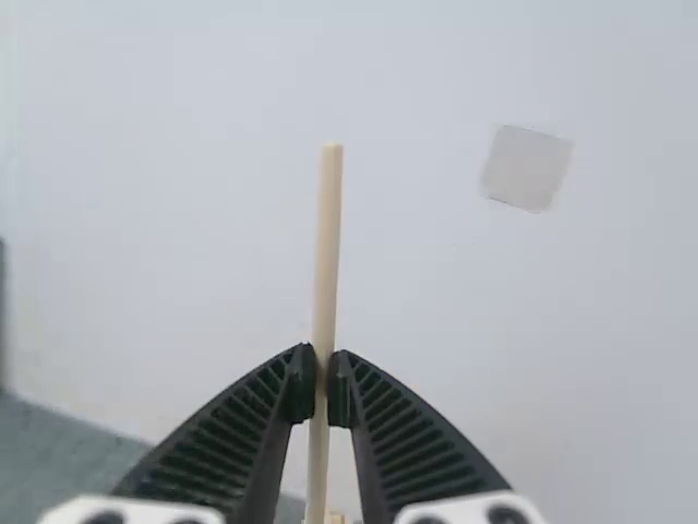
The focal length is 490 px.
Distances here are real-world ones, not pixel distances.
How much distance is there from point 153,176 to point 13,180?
163mm

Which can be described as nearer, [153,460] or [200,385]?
[153,460]

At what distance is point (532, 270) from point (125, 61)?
15.65 inches

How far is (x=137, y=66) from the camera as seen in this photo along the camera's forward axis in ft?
1.439

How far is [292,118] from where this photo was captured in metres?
0.418

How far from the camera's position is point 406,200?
1.351ft

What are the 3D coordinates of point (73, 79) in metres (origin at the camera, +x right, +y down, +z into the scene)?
(-0.265, -0.169, 0.456)

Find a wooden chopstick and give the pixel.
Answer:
(325, 263)

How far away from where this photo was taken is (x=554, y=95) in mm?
368

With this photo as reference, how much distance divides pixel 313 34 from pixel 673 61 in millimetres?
267

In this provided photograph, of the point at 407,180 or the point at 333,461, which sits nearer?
the point at 407,180

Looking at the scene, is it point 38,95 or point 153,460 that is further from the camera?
point 38,95

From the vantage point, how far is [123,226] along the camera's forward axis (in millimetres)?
483

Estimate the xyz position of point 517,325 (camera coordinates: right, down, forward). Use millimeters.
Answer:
(133, 54, 416)

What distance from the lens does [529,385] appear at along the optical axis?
42.7 cm

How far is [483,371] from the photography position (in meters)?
0.433

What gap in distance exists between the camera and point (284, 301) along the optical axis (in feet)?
1.519

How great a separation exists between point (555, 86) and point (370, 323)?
0.244 meters
